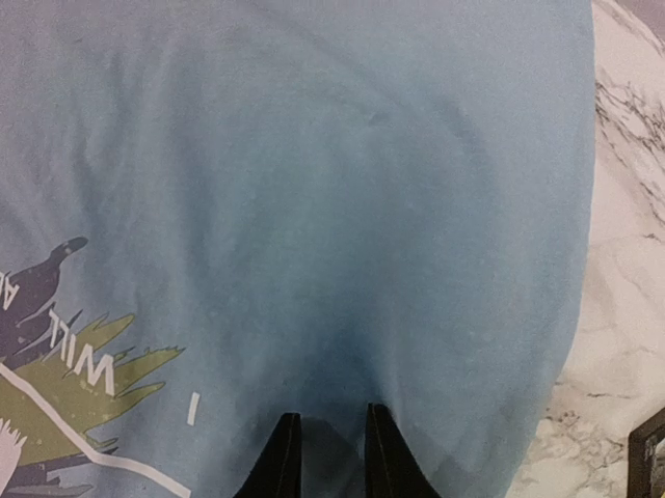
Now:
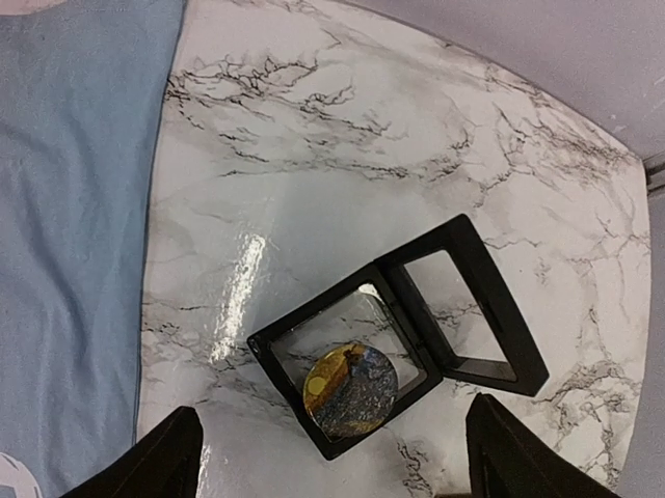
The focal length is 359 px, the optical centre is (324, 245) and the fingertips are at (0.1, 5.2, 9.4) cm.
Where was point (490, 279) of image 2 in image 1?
out of view
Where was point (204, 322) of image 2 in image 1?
[602, 412]
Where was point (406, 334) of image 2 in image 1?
out of view
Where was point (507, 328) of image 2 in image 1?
out of view
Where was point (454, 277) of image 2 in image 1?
out of view
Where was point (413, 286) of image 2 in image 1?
out of view
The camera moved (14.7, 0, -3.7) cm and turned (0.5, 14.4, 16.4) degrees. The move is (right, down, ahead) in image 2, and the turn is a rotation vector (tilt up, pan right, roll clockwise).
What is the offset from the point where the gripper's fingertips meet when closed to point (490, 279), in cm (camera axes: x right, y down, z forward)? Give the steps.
Match in image 1: out of view, so can't triangulate
Estimated depth ≈ 10.7 cm
Right of the camera ≈ 5.4 cm
Down from the camera ≈ 1.1 cm
From the fingertips = (right, down, depth) - fingertips = (5.4, 1.1, 10.7) - (0.1, 5.2, 9.4) = (5.3, -4.1, 1.3) cm
Is that point where the fingertips would close? no
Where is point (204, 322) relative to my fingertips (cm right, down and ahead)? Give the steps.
Match in image 1: (602, 412)
Lens distortion: too large to triangulate
Estimated depth ≈ 15.7 cm
Right of the camera ≈ -5.5 cm
Down from the camera ≈ 3.5 cm
From the fingertips = (right, down, depth) - fingertips = (-5.5, 3.5, 15.7) - (0.1, 5.2, 9.4) = (-5.6, -1.7, 6.3) cm
Is that point where the fingertips would close? no
